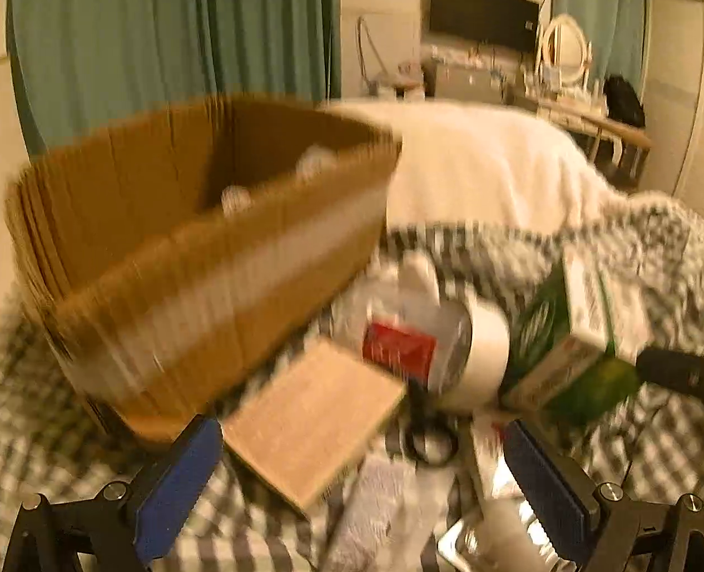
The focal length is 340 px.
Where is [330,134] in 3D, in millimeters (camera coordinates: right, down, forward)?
(-21, -140, 295)

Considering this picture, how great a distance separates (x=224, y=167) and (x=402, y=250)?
0.775ft

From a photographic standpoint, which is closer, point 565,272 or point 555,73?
point 565,272

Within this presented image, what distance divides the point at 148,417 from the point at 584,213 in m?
0.56

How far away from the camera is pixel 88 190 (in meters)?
0.24

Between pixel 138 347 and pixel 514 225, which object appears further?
pixel 514 225

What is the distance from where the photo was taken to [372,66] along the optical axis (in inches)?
74.31

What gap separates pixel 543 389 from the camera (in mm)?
189

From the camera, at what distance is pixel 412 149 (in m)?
0.47

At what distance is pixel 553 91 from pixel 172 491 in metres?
2.48

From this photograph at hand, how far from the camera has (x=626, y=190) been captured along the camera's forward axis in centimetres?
153.3

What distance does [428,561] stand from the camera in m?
0.14

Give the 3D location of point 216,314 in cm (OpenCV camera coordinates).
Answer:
(-6.6, 1.3, 15.7)

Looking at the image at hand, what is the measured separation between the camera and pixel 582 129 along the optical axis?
5.168 feet

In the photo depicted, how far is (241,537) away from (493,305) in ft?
0.89

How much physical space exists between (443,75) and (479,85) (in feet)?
0.73

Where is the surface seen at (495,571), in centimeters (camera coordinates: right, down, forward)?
(7.9, 15.4, 12.6)

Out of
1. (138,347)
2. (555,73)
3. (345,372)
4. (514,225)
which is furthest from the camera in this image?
(555,73)

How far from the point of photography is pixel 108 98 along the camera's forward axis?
1.00 meters

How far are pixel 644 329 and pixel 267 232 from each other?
0.787 feet

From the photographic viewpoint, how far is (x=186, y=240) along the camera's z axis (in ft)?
0.40

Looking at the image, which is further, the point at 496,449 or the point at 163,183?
the point at 163,183

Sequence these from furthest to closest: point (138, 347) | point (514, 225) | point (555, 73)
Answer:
1. point (555, 73)
2. point (514, 225)
3. point (138, 347)
